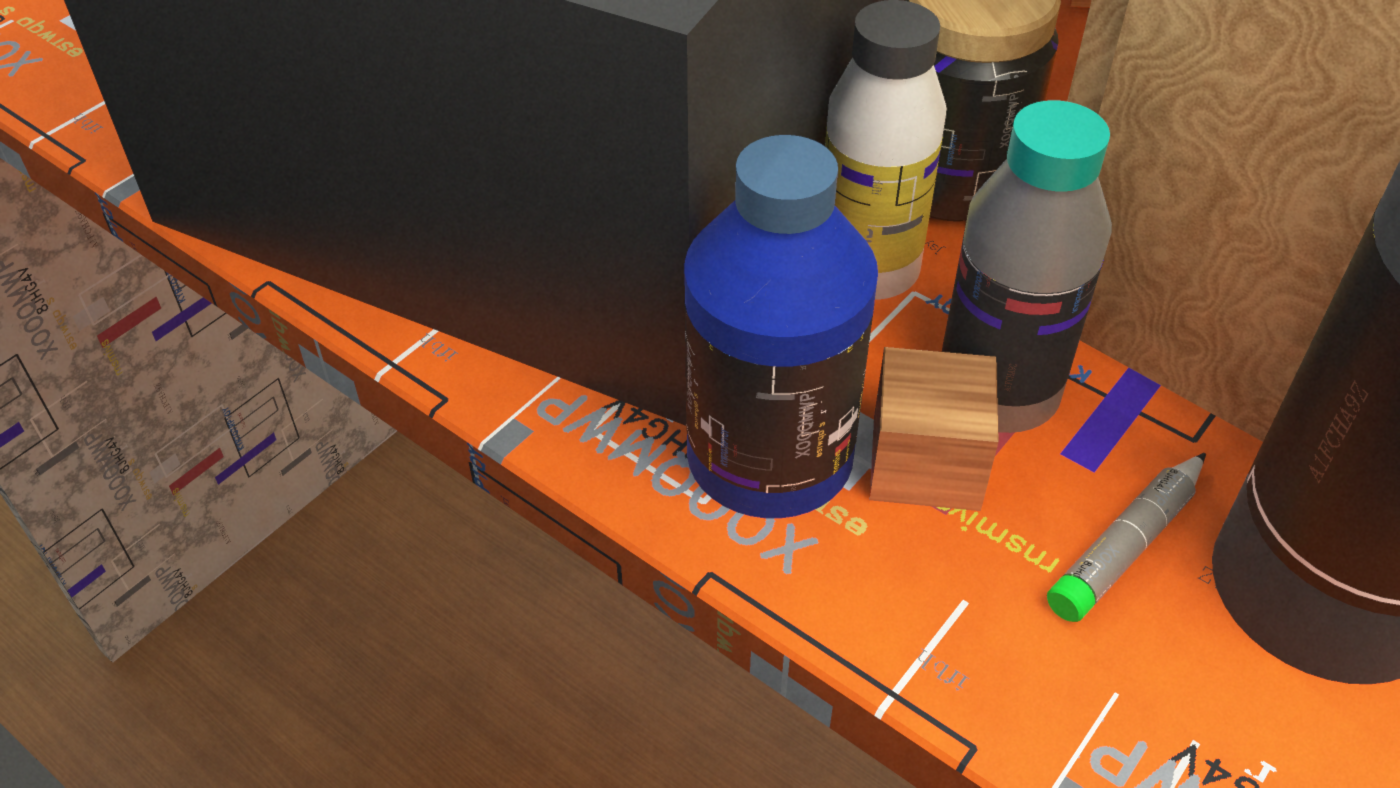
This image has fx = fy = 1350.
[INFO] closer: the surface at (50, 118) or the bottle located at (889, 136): The bottle located at (889, 136)
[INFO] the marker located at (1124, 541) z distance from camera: 17.9 inches
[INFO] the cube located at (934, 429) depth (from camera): 17.9 inches
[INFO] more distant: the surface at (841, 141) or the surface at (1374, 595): The surface at (841, 141)
